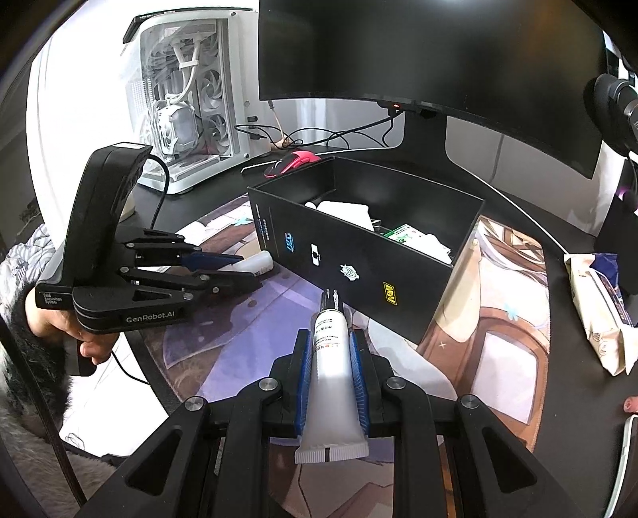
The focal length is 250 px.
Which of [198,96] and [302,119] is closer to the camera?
[198,96]

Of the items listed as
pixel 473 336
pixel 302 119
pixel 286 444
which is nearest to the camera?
pixel 286 444

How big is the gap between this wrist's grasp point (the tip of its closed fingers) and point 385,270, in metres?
0.053

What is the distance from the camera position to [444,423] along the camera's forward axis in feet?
0.208

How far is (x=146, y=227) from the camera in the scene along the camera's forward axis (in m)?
0.317

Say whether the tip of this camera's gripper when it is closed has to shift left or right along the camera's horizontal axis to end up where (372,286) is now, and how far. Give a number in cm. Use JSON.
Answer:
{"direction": "right", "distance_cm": 2.6}

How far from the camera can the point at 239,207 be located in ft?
1.075

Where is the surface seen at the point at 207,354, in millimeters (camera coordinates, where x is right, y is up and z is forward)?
(-90, -56, 158)

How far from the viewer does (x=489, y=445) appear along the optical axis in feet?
0.159

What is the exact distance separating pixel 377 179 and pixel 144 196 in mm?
544

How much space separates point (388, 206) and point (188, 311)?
0.691ft

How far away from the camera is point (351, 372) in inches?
4.15

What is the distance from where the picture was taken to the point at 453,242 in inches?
8.51

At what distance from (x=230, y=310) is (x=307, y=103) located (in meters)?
0.667

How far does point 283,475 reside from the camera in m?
0.099

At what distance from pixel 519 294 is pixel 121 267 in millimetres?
340

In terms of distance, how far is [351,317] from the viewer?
181 mm

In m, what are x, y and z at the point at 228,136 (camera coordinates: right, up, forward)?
(-0.229, 0.317, 0.448)

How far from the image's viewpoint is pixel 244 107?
423mm

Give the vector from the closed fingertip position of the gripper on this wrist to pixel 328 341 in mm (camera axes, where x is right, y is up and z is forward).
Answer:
(-2, 6, -13)

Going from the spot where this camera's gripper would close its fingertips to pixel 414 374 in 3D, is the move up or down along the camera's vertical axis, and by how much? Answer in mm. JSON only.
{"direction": "down", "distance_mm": 27}

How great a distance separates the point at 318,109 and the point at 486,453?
0.756 metres

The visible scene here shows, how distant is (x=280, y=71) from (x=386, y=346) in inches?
19.40

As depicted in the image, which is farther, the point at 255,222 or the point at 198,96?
the point at 198,96

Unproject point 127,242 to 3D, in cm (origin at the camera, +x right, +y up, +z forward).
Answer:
(-16.9, 2.9, 15.0)

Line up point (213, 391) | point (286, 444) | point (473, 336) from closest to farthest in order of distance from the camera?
point (286, 444)
point (213, 391)
point (473, 336)

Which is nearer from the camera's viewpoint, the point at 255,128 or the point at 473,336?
the point at 473,336
